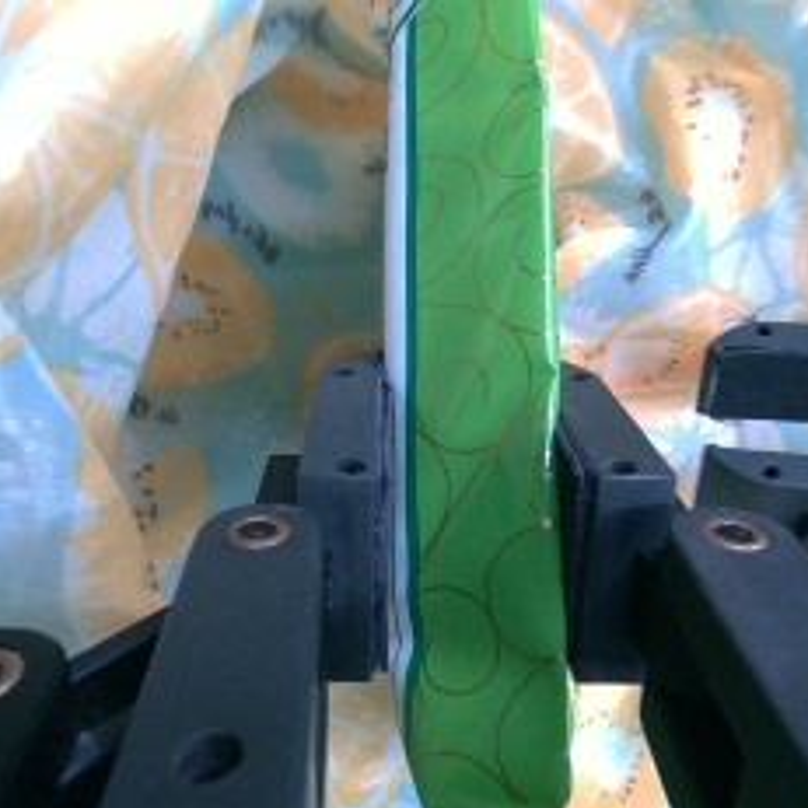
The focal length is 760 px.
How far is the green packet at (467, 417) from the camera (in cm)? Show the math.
Actual size ≈ 1.8 cm
Opposite edges: (399, 419), (553, 416)
Size in the image = √((553 - 399)² + (419 - 416)²) = 154 px
Distance = focal length · actual size / size in the image = 760 · 1.8 / 154 = 8.9 cm
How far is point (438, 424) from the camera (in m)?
0.092
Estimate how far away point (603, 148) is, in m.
0.187
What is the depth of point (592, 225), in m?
0.190
